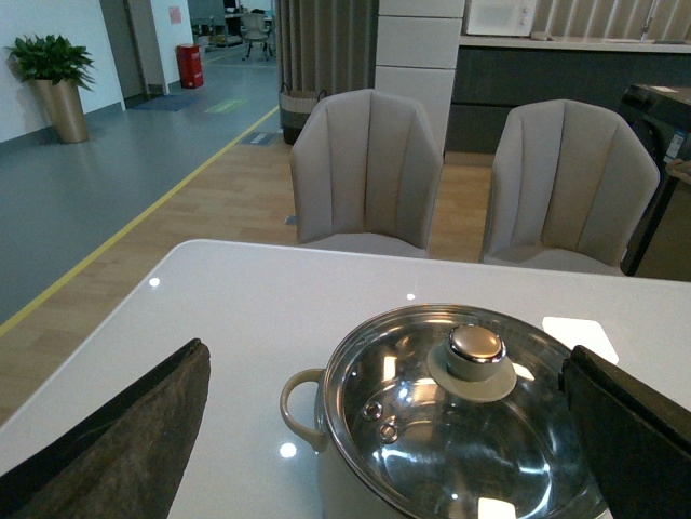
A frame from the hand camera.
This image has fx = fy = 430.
wrist camera vertical offset from the gripper axis to the pot at <466, 394>
(in centimeters) Return JSON. Count down as positive. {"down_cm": 17.2}
What distance along the pointing axis separates the jaws from the pot at <466, 394>? (in centimeters) Return JSON. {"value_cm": 15.1}
How far is the pot at <466, 394> displaced sideways from the gripper fingers? (in centimeters) Return JSON. Count right as positive. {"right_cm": 8.2}
